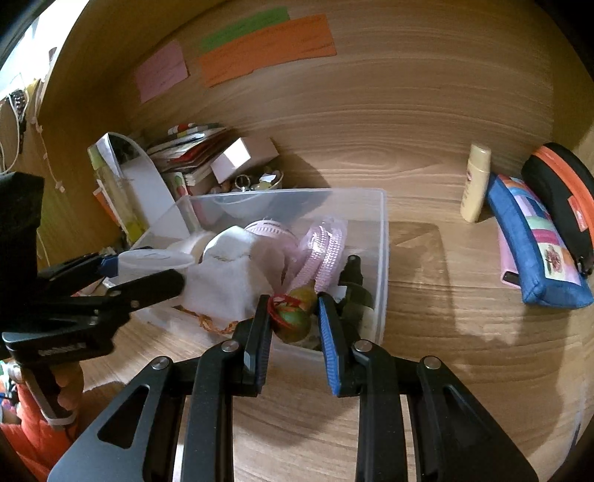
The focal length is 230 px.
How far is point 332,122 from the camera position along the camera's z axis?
0.896ft

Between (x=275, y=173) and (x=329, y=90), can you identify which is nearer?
(x=329, y=90)

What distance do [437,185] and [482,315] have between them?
194mm

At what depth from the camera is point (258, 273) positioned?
0.134m

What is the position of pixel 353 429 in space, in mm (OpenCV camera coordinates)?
(42, 128, 118)

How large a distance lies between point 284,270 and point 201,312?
0.063 metres

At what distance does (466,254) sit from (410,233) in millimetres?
74

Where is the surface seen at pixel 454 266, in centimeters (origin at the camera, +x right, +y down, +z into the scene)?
(16.9, 2.0, 19.9)

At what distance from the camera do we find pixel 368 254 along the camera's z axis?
0.241m

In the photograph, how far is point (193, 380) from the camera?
0.063 m

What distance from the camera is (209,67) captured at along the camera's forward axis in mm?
259

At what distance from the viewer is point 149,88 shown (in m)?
0.303

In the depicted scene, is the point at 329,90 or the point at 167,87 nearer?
the point at 329,90

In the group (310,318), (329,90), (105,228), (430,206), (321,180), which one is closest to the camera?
(310,318)

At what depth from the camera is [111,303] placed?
0.093m

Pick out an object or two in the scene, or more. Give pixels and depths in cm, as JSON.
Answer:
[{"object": "table", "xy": [426, 296], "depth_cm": 18.4}]

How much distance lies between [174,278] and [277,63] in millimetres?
290

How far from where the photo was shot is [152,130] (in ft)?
1.223
